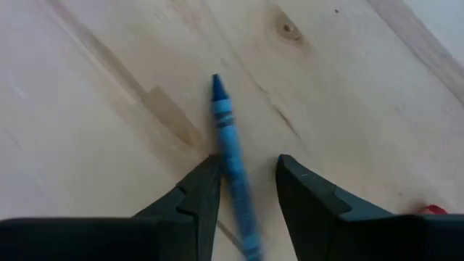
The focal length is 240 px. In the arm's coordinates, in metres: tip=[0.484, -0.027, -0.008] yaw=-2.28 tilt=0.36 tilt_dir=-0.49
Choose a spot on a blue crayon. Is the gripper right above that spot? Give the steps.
Blue crayon: pixel (228, 136)
Where the gripper would land: (252, 169)
Error right in the picture ≈ -0.010 m
Error up in the picture ≈ 0.016 m
Picture right, in the arm's axes = (cos(yaw), sin(yaw)) = (cos(-2.28), sin(-2.28)) = (-0.651, -0.759)
Picture up, in the arm's axes = (-sin(yaw), cos(yaw)) = (0.759, -0.651)
Move = error right * picture right + error up * picture up = -0.010 * (-0.651, -0.759) + 0.016 * (0.759, -0.651) = (0.019, -0.003) m
Target = tip + move = (0.484, -0.027) + (0.019, -0.003) = (0.503, -0.030) m
Length of the move = sqrt(0.019^2 + (-0.003)^2) = 0.019 m
Lined up (within 0.02 m)? 0.019 < 0.02, so yes
